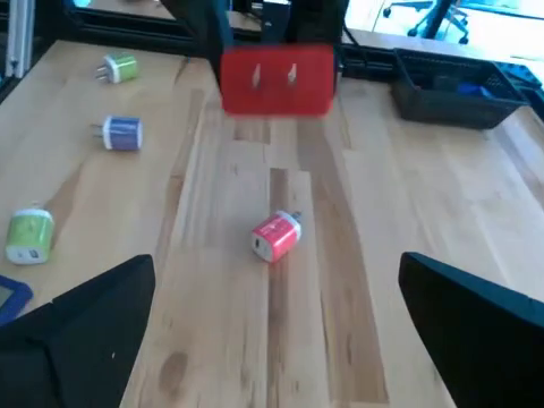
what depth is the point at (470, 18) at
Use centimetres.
311.1
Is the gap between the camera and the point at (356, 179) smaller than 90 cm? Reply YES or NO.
YES.
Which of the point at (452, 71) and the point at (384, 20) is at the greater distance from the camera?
point at (384, 20)
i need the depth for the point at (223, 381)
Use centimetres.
25.3
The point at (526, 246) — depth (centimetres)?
38.5
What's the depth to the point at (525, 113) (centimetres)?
57.1
